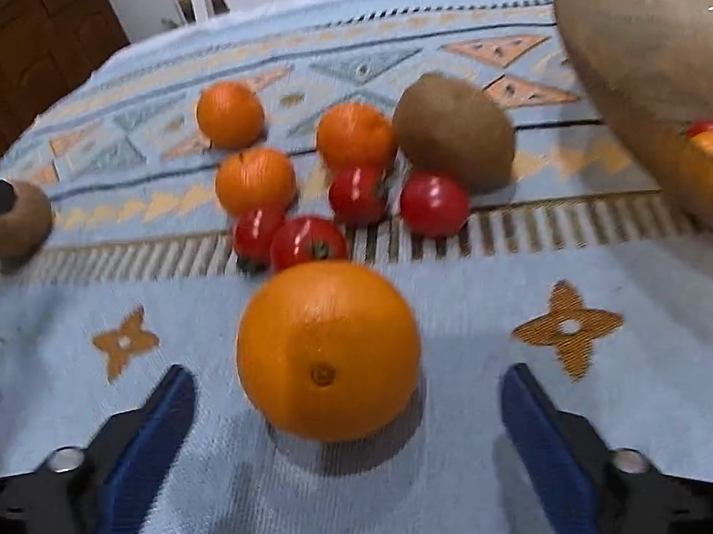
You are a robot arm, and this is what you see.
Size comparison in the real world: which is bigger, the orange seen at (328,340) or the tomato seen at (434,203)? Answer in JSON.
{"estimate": "orange"}

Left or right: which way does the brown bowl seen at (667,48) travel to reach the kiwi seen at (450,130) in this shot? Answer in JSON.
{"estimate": "left"}

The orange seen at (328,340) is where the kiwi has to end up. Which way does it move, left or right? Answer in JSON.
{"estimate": "left"}

